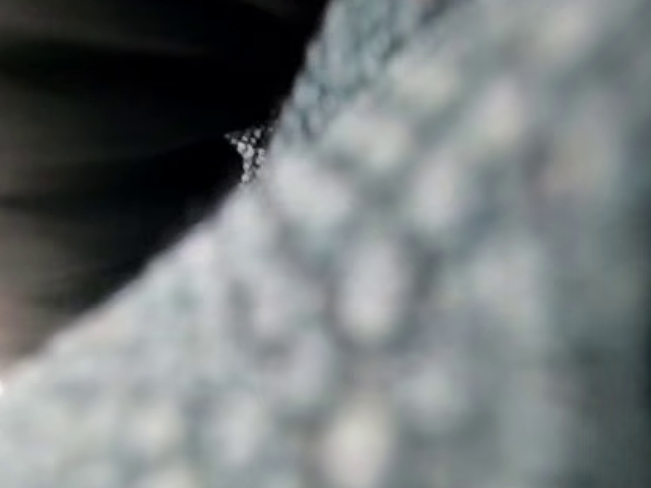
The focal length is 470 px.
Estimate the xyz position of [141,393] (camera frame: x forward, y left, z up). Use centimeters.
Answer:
(6.7, 2.6, -2.2)

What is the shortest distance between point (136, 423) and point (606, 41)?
8.1 centimetres

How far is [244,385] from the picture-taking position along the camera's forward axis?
2.56 inches

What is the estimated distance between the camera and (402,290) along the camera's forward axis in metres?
0.066

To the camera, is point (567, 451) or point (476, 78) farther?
point (476, 78)

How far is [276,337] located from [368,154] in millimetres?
32

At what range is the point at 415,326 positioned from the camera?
0.064 m

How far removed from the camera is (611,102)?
0.203 feet

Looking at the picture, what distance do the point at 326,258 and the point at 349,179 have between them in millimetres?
13

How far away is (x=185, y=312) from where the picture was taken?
0.074 metres

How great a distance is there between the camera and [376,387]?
61 mm

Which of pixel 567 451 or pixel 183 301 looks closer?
pixel 567 451

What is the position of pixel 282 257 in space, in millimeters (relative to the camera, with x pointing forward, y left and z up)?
(74, 7, -2)

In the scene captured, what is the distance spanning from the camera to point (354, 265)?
0.070 metres

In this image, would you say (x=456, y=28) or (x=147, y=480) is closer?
(x=147, y=480)

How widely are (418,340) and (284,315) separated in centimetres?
2.0

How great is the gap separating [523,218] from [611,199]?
1.0 cm

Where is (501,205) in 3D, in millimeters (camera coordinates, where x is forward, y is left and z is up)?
(65, -24, 5)

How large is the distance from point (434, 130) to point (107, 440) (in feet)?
0.208

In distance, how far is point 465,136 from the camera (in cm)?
7.0

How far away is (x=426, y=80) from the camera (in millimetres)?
78
